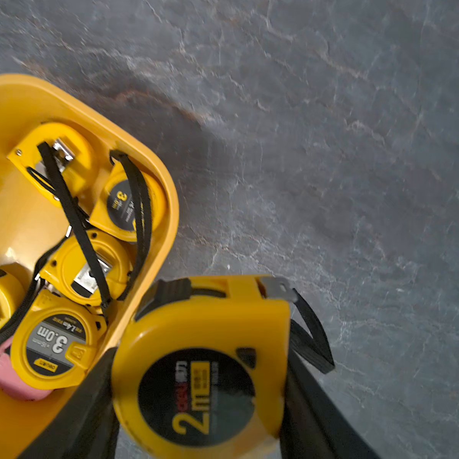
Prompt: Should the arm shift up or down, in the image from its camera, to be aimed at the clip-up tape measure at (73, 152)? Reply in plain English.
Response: Aiming the end effector at the clip-up tape measure at (73, 152) requires, in the camera image, a move up.

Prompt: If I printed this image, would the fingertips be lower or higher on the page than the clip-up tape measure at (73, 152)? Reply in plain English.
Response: The fingertips are lower in the image.

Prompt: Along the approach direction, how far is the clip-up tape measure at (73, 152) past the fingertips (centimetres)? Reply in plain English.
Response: The forward distance from the fingertips along the gripper's pointing direction to the clip-up tape measure at (73, 152) is 15 cm.

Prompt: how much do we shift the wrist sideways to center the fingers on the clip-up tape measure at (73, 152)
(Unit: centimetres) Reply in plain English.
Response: To line the gripper up with the clip-up tape measure at (73, 152), it needs to move 10 cm left.

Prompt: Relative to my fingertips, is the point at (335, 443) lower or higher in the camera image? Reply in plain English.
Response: The point at (335, 443) is lower in the camera image.

